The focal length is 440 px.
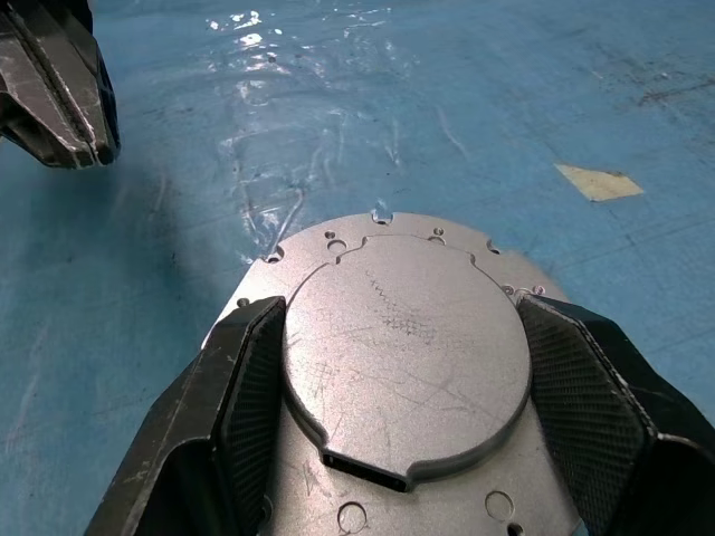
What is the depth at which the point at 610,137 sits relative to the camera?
21.1 centimetres

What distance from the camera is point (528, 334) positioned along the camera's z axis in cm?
9.7

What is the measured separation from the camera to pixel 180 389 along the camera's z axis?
0.224ft

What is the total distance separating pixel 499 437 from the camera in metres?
0.082

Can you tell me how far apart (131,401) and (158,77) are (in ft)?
0.729

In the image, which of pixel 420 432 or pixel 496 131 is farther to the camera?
pixel 496 131

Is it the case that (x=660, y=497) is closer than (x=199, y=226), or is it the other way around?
(x=660, y=497)

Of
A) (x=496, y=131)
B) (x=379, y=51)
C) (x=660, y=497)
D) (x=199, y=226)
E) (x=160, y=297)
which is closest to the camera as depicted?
(x=660, y=497)

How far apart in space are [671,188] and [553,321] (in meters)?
0.143

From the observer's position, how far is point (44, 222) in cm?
19.1

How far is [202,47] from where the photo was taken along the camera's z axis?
0.298 metres

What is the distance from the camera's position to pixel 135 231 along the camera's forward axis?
0.186 meters

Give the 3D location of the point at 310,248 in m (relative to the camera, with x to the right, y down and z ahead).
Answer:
(-0.011, -0.006, 0.119)

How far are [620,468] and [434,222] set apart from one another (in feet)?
0.252

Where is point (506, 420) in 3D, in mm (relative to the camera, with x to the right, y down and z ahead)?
(29, 29, 84)

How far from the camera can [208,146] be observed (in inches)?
8.83

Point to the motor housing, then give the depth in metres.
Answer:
(392, 379), 0.088 metres

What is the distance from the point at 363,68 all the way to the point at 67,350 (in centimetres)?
22.0
